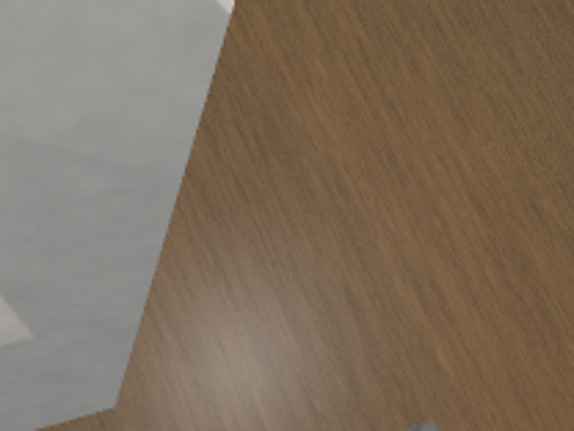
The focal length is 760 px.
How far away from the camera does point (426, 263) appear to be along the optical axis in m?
1.607

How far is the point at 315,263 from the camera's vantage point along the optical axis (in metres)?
1.525

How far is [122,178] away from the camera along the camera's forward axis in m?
0.692

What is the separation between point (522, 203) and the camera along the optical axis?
1788 millimetres
